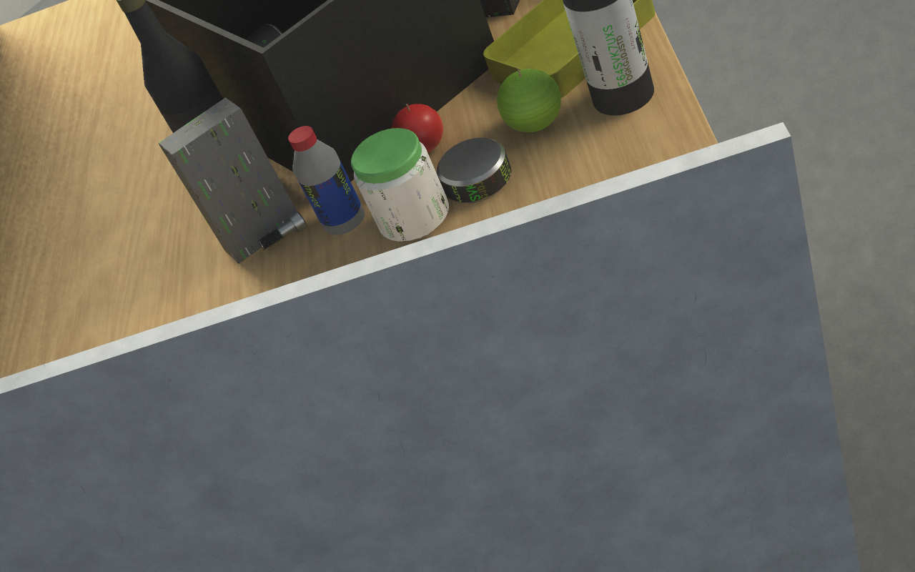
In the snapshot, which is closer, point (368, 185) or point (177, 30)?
point (368, 185)

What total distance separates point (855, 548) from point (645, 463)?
1.060 feet

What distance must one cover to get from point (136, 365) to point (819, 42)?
209.1cm

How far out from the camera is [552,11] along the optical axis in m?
1.625

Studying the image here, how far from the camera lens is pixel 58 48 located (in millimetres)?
2057

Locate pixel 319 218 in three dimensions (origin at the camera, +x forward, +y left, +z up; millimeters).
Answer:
(1451, 167, 81)

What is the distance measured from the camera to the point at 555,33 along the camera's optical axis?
1609mm

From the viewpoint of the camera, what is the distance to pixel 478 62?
62.51 inches

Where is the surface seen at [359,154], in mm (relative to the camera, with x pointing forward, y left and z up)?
(1371, 112, 149)

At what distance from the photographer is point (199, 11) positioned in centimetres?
173.5

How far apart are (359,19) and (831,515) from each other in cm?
78.3

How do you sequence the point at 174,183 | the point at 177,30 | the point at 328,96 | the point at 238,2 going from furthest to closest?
1. the point at 238,2
2. the point at 174,183
3. the point at 177,30
4. the point at 328,96

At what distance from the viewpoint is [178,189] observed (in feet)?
5.367

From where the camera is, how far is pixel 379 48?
147.4 centimetres

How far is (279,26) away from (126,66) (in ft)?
0.929

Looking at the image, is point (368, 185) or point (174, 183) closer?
point (368, 185)

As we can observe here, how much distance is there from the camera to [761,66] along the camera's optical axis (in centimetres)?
271.9
